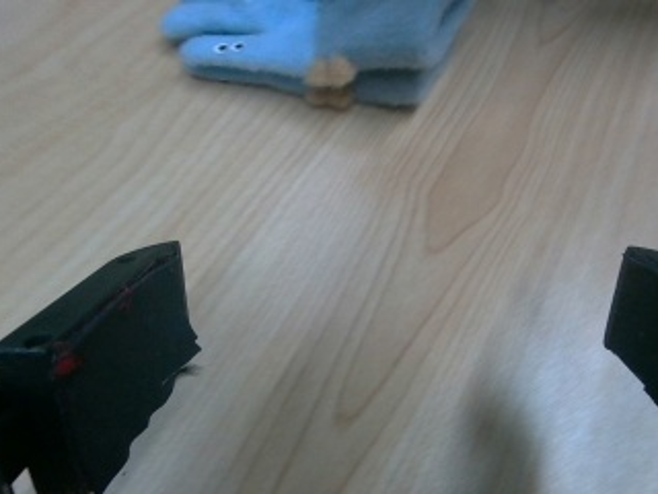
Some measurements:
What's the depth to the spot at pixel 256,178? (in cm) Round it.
16 cm.
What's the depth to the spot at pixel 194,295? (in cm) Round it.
14 cm.
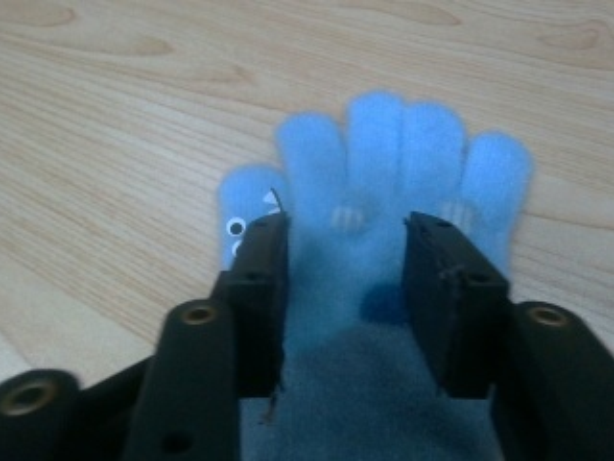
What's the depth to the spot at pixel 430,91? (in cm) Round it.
14 cm.
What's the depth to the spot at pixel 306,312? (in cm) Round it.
9 cm.
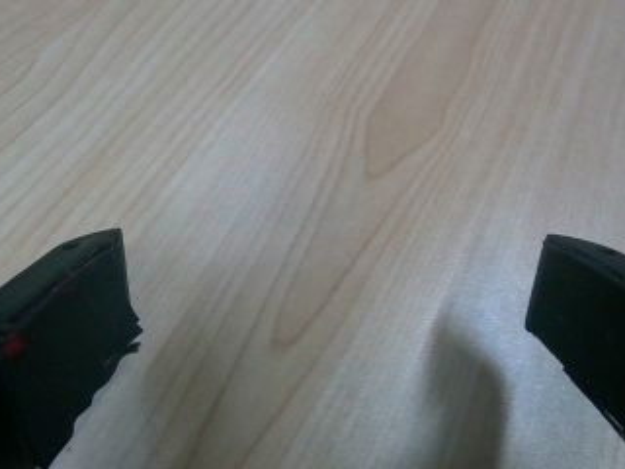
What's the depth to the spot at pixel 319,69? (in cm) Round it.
15 cm.
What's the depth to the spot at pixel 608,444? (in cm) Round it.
10 cm.
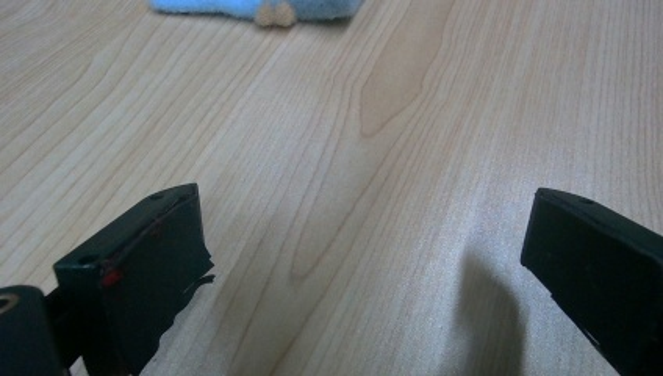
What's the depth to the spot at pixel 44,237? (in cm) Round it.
11 cm.
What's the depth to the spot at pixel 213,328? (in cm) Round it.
10 cm.
